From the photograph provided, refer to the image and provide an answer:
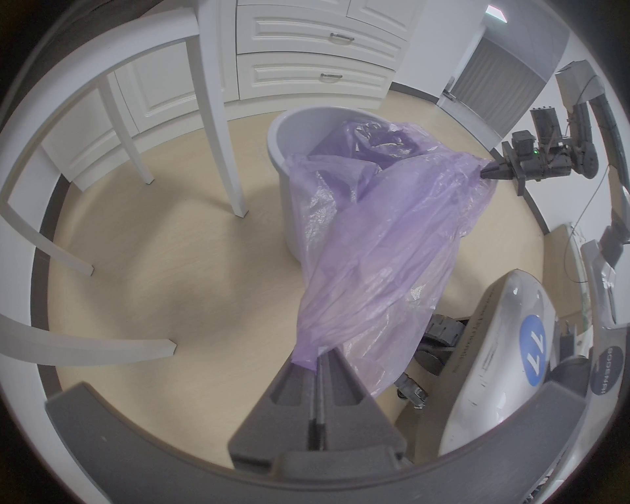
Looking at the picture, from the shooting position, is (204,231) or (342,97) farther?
(342,97)

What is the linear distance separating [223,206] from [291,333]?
0.336 meters

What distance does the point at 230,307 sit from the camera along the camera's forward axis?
0.991 ft

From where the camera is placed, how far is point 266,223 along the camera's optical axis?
0.385m

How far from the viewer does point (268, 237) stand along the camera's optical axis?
0.372m

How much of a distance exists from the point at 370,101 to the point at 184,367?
1.306m

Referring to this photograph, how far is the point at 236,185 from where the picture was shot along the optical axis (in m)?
0.293

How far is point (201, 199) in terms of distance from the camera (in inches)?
15.13

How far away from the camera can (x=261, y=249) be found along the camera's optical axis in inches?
14.11

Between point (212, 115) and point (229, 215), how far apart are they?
0.246 meters

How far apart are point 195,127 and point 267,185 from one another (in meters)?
0.469

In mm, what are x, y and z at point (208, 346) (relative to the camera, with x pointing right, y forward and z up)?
(-203, 264, -177)

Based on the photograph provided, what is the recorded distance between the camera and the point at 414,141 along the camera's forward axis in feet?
0.614

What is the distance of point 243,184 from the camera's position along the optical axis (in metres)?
0.421

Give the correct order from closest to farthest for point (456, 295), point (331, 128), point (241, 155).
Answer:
point (331, 128) → point (456, 295) → point (241, 155)

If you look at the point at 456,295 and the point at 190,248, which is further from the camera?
the point at 456,295

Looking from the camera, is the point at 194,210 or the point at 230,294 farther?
the point at 194,210

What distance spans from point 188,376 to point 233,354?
0.108m

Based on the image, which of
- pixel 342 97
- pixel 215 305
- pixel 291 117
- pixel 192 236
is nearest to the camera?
pixel 291 117

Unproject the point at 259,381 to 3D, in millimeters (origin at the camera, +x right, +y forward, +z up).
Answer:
(-101, 252, -233)

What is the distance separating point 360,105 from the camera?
73.8 centimetres

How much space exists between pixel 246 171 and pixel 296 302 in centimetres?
38.8

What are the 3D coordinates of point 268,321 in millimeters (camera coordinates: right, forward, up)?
(-89, 303, -130)
